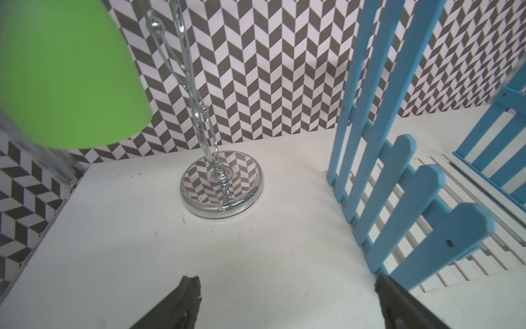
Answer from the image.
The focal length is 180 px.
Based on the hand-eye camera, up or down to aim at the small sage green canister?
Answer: Up.
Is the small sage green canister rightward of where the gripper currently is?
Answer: Nope.
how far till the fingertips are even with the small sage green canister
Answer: 61 mm.
